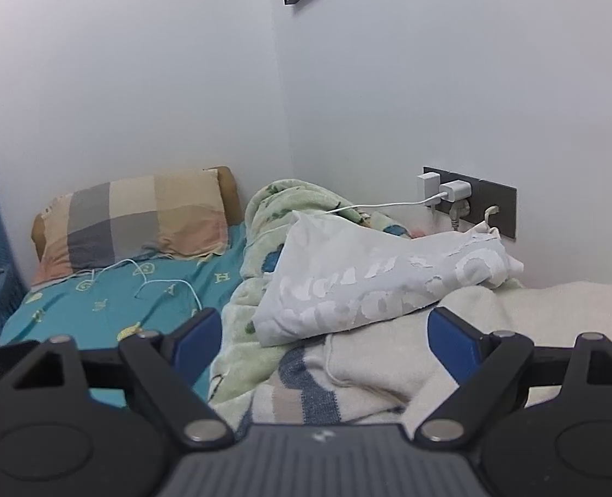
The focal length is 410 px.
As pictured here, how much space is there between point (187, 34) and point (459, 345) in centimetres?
170.2

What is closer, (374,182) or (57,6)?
(374,182)

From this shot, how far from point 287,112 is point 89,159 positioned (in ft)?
2.798

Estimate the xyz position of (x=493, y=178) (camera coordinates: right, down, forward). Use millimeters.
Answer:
(319, -117, 634)

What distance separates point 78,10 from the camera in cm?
125.7

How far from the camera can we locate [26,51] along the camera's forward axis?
48.46 inches

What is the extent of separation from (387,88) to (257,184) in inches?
37.09

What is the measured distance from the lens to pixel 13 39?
1.190 metres

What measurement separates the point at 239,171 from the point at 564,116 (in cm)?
139.3

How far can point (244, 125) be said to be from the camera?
164.3 cm

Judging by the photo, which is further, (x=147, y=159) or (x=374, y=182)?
(x=147, y=159)

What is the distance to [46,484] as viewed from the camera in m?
0.040

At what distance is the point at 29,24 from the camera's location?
3.922 ft

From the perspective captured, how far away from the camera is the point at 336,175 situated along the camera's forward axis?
1308 millimetres

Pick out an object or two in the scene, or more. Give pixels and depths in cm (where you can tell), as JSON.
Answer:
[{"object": "cream garment", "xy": [564, 333]}, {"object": "grey socket panel", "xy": [499, 197], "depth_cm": 62.3}]

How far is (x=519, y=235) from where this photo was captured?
1.997 feet

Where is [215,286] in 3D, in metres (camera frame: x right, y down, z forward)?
(-0.233, 0.098, 1.026)

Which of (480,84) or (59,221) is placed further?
(59,221)
